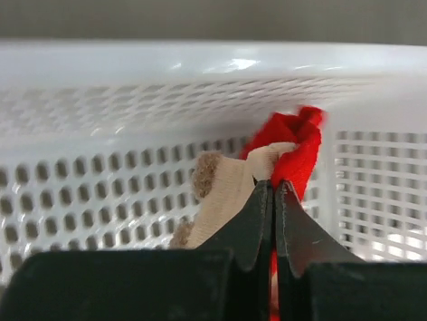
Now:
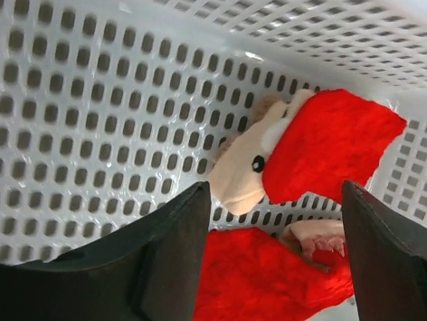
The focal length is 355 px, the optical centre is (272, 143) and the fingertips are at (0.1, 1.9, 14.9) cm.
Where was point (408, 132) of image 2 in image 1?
[339, 144]
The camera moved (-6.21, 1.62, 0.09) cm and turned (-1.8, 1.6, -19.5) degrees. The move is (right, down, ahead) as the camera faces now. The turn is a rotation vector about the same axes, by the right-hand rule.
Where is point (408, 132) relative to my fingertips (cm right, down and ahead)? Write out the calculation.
Match in image 1: (339, 144)
Lens distortion: small
Corrected for the turn = (339, 144) rotated by (1.8, -1.6, 19.5) degrees = (327, 154)
Disparity in x = 327 - 408 = -81 px
Pixels from centre = 327 - 272 = 55 px
Depth = (focal length * move right - pixels from centre * move ahead) / disparity = (355 * (-6.21) - 55 * 0.09) / (-81) = (-2204.55 - 4.95) / (-81) = -2209.5 / (-81) = 27.3 cm
Right of the camera = (x - centre x) * depth / focal length = (408 - 272) * 27.3 / 355 = 10.5 cm
Down from the camera = (y - centre y) * depth / focal length = (132 - 143) * 27.3 / 355 = -0.8 cm
Offset = (right, down, depth) - fingertips = (10.5, -0.8, 27.3) - (0.1, 1.9, 14.9) = (10.4, -2.7, 12.4) cm
Between the fingers? no
